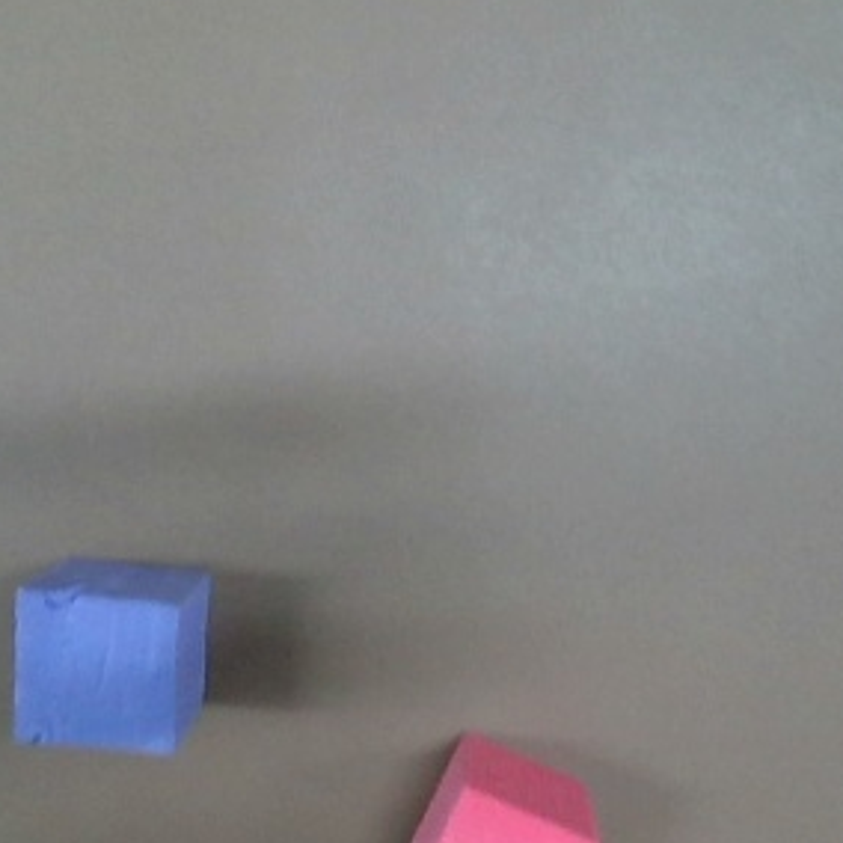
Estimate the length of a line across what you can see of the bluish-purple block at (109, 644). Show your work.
Actual size: about 7.2 cm
Endpoints: (103, 746), (115, 563)
Size in the image = sqrt((115 - 103)^2 + (746 - 563)^2) = 183 px
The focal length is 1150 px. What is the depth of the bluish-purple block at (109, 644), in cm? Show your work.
Distance = focal length * actual size / size in the image = 1150 * 7.2 / 183 = 45.2 cm
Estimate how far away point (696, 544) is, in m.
0.48
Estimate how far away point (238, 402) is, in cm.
46.8
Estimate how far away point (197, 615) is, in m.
0.46
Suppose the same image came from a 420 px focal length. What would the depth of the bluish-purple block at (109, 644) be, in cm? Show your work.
Distance = focal length * actual size / size in the image = 420 * 7.2 / 183 = 16.5 cm
